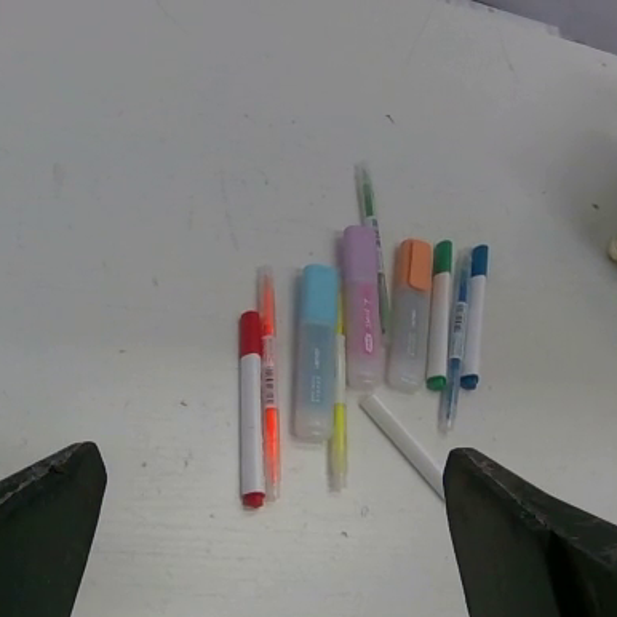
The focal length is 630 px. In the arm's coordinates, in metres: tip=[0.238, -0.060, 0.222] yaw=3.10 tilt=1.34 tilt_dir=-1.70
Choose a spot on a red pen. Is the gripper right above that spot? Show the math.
Red pen: at (253, 408)
Going straight down, the gripper lands at: (150, 580)
Offset right in the image ≈ 0.050 m
Offset up in the image ≈ 0.101 m
Image right, in the arm's axes = (cos(yaw), sin(yaw)) = (cos(3.10), sin(3.10)) = (-0.999, 0.042)
Image up, in the arm's axes = (-sin(yaw), cos(yaw)) = (-0.042, -0.999)
Move = offset right * image right + offset up * image up = 0.050 * (-0.999, 0.042) + 0.101 * (-0.042, -0.999) = (-0.054, -0.099) m
New position = tip + move = (0.238, -0.060) + (-0.054, -0.099) = (0.184, -0.159) m
Length of the move = sqrt((-0.054)^2 + (-0.099)^2) = 0.113 m
Lined up (within 0.02 m)? 0.113 >= 0.02, so no
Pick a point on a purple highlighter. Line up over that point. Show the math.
Purple highlighter: at (362, 288)
Going straight down, the gripper lands at: (150, 580)
Offset right in the image ≈ 0.119 m
Offset up in the image ≈ 0.193 m
Image right, in the arm's axes = (cos(yaw), sin(yaw)) = (cos(3.10), sin(3.10)) = (-0.999, 0.042)
Image up, in the arm's axes = (-sin(yaw), cos(yaw)) = (-0.042, -0.999)
Move = offset right * image right + offset up * image up = 0.119 * (-0.999, 0.042) + 0.193 * (-0.042, -0.999) = (-0.127, -0.188) m
New position = tip + move = (0.238, -0.060) + (-0.127, -0.188) = (0.111, -0.248) m
Length of the move = sqrt((-0.127)^2 + (-0.188)^2) = 0.227 m
Lined up before the move (within 0.02 m)? 0.227 >= 0.02, so no
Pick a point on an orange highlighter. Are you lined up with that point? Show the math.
Orange highlighter: at (410, 312)
Going straight down, the gripper lands at: (150, 580)
Offset right in the image ≈ 0.155 m
Offset up in the image ≈ 0.184 m
Image right, in the arm's axes = (cos(yaw), sin(yaw)) = (cos(3.10), sin(3.10)) = (-0.999, 0.042)
Image up, in the arm's axes = (-sin(yaw), cos(yaw)) = (-0.042, -0.999)
Move = offset right * image right + offset up * image up = 0.155 * (-0.999, 0.042) + 0.184 * (-0.042, -0.999) = (-0.163, -0.177) m
New position = tip + move = (0.238, -0.060) + (-0.163, -0.177) = (0.075, -0.237) m
Length of the move = sqrt((-0.163)^2 + (-0.177)^2) = 0.241 m
Lined up (within 0.02 m)? 0.241 >= 0.02, so no
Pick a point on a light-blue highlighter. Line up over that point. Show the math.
Light-blue highlighter: at (317, 344)
Going straight down, the gripper lands at: (150, 580)
Offset right in the image ≈ 0.089 m
Offset up in the image ≈ 0.149 m
Image right, in the arm's axes = (cos(yaw), sin(yaw)) = (cos(3.10), sin(3.10)) = (-0.999, 0.042)
Image up, in the arm's axes = (-sin(yaw), cos(yaw)) = (-0.042, -0.999)
Move = offset right * image right + offset up * image up = 0.089 * (-0.999, 0.042) + 0.149 * (-0.042, -0.999) = (-0.095, -0.145) m
New position = tip + move = (0.238, -0.060) + (-0.095, -0.145) = (0.143, -0.205) m
Length of the move = sqrt((-0.095)^2 + (-0.145)^2) = 0.173 m
Lined up before the move (within 0.02 m)? 0.173 >= 0.02, so no
